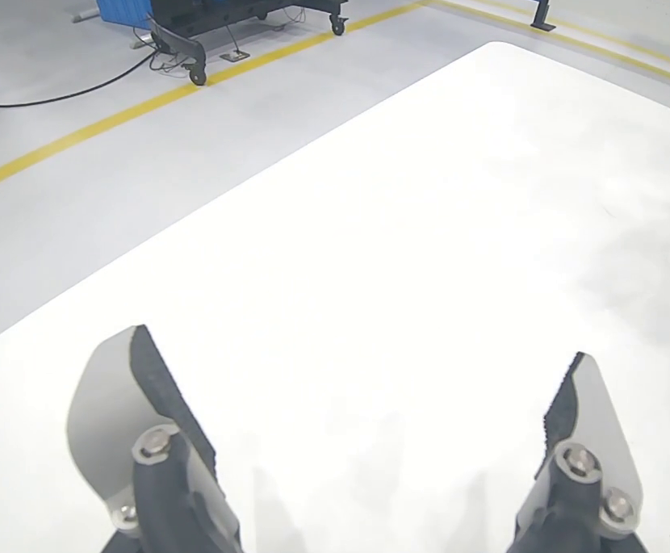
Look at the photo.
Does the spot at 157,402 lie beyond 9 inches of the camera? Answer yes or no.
no

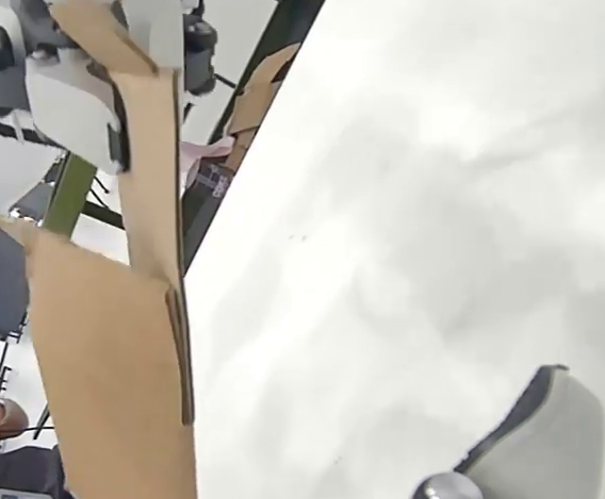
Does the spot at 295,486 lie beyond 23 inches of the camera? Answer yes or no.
no

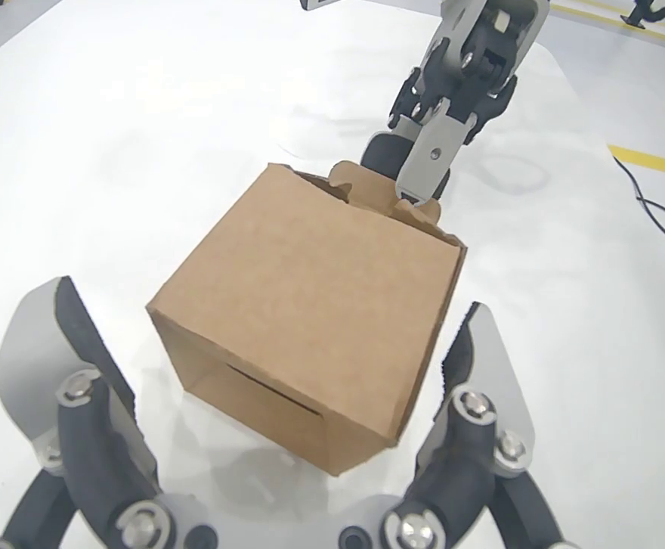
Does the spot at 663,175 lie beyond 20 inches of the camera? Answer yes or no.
yes

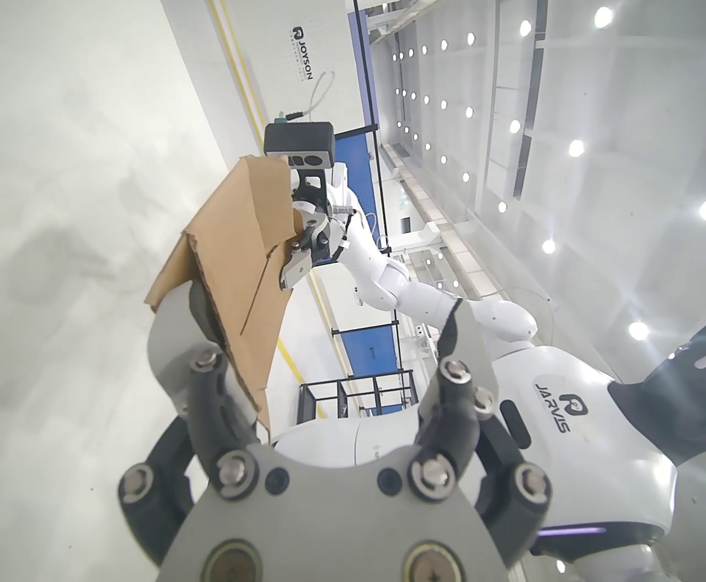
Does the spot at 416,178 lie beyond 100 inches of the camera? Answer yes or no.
yes

